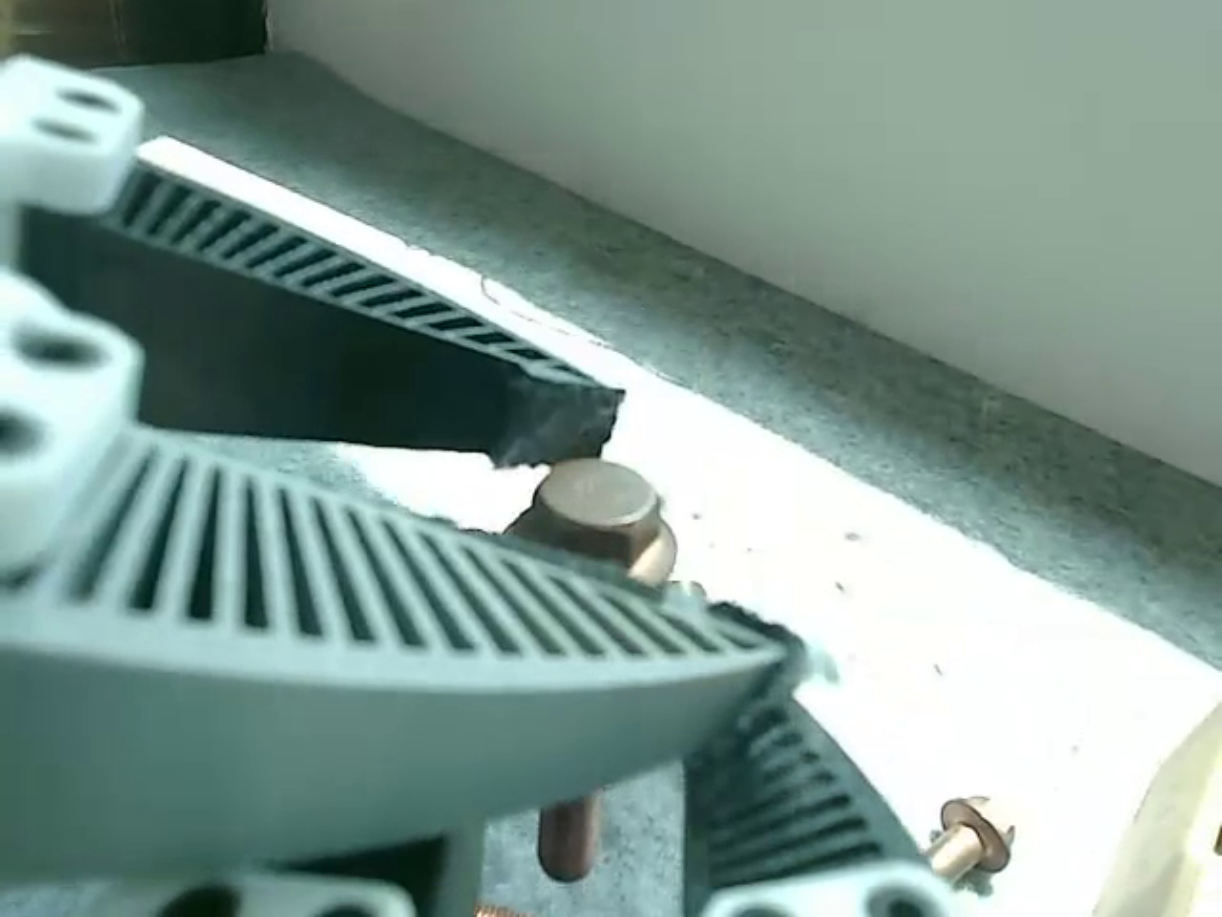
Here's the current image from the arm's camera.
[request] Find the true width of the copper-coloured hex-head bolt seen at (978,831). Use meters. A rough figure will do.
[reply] 0.02 meters.
